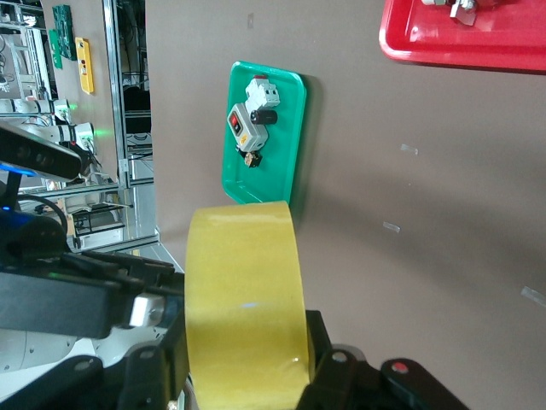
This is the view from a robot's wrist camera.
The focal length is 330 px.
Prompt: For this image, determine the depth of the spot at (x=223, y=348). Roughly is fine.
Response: From where the picture was taken, the spot at (x=223, y=348) is about 15 centimeters away.

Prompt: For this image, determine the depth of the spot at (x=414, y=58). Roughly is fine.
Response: From where the picture was taken, the spot at (x=414, y=58) is about 44 centimeters away.

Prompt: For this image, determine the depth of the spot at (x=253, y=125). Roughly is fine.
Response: From where the picture was taken, the spot at (x=253, y=125) is about 73 centimeters away.

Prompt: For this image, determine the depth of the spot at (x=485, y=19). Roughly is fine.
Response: From where the picture was taken, the spot at (x=485, y=19) is about 38 centimeters away.

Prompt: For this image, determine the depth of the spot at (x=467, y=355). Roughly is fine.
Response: From where the picture was taken, the spot at (x=467, y=355) is about 47 centimeters away.

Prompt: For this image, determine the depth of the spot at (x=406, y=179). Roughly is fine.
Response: From where the picture was taken, the spot at (x=406, y=179) is about 50 centimeters away.

